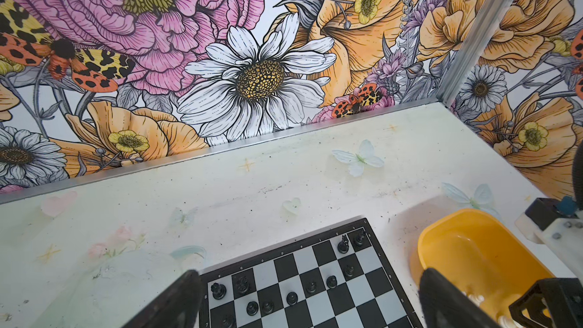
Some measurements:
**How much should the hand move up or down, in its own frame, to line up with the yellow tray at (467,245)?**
0.222m down

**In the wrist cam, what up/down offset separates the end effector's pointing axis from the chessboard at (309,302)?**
0.228m down

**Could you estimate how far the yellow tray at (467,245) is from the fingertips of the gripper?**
0.420m

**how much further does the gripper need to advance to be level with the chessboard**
0.136m

